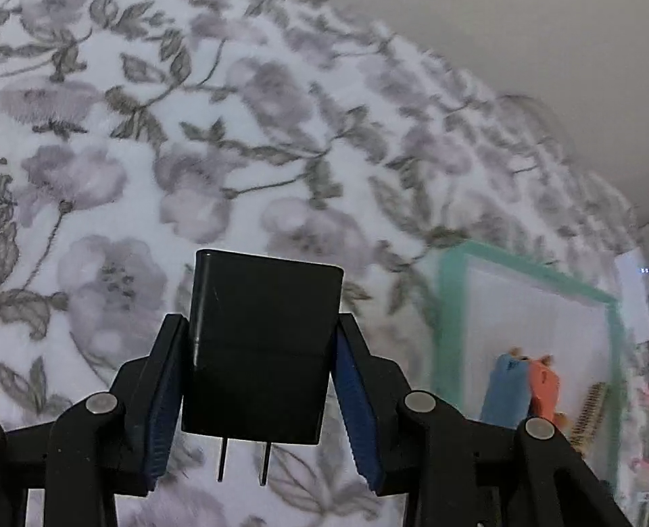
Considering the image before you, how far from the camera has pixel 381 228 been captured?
0.954 ft

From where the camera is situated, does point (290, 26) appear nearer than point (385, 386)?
No

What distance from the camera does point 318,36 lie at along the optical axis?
13.50 inches

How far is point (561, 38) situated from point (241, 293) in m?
0.495

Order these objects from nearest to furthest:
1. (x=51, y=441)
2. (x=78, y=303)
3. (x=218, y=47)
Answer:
(x=51, y=441)
(x=78, y=303)
(x=218, y=47)

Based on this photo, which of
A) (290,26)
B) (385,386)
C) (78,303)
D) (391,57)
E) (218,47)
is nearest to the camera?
(385,386)

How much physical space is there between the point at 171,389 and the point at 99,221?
6.48 inches

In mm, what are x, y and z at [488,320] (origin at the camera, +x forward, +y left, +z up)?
(301, -127, -45)

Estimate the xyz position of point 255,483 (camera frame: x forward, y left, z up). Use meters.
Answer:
(0.199, 0.032, -0.119)

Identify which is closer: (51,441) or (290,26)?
(51,441)

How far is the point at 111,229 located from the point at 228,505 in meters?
0.166

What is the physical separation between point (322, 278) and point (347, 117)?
0.778ft

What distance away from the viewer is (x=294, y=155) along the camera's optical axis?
28.1 cm

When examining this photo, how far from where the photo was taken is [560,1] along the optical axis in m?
0.346

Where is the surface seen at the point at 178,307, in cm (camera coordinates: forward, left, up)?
(21.5, 7.8, -2.5)

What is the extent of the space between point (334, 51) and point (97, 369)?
1.049 ft

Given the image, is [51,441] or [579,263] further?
[579,263]

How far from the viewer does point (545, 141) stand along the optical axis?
0.451 meters

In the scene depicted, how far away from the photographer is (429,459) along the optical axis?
0.064 meters

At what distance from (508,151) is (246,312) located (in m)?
0.388

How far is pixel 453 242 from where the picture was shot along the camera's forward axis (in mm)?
317

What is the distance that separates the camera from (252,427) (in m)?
0.099

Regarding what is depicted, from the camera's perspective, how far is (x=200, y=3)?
0.997 ft
